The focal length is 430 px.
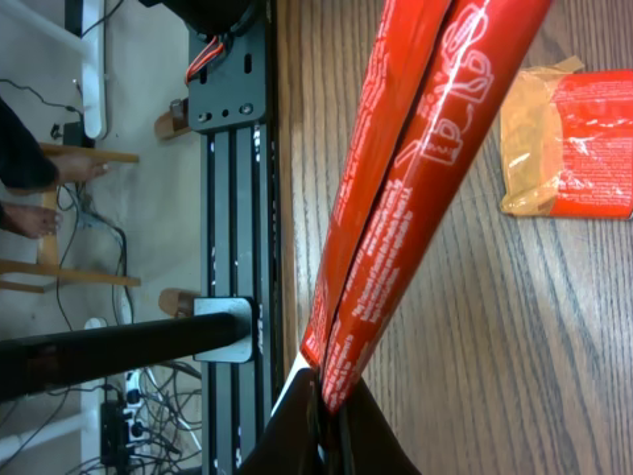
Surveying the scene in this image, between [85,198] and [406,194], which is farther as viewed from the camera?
[85,198]

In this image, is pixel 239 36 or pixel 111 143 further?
pixel 111 143

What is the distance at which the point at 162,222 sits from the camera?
155.8 cm

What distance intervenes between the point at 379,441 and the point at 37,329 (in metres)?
2.147

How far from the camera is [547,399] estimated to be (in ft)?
0.810

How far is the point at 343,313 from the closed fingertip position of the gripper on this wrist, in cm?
3.1

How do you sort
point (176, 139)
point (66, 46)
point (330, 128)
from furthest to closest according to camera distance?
point (66, 46)
point (176, 139)
point (330, 128)

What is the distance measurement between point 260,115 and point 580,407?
0.935 feet

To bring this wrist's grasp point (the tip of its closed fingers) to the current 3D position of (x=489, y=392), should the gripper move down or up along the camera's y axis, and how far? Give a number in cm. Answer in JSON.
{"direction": "down", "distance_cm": 6.2}

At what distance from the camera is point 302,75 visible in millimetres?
339

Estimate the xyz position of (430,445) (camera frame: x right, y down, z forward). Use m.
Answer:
(0.074, 0.134, 0.271)

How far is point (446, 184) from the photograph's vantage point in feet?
0.192

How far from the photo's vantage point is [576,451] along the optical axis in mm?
238

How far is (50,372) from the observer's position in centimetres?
19.3

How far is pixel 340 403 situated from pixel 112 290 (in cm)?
175.8

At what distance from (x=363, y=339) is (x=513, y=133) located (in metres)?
0.232

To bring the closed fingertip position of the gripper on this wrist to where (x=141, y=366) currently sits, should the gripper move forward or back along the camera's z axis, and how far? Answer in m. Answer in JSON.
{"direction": "forward", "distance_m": 0.145}

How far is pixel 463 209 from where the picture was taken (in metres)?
0.279

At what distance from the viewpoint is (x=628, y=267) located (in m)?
0.237

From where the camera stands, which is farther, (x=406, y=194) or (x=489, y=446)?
(x=489, y=446)

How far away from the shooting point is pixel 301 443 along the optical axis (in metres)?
0.064

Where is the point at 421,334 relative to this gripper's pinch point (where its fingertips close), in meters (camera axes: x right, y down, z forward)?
(0.066, 0.030, 0.186)

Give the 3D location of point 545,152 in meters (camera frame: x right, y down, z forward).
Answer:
(0.132, -0.049, 0.239)

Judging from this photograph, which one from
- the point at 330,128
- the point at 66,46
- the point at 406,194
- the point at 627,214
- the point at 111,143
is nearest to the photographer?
the point at 406,194

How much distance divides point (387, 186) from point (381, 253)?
0.010 metres

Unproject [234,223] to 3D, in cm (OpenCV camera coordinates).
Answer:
(-6.3, -1.1, 33.3)

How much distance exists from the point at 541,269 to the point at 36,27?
220.9cm
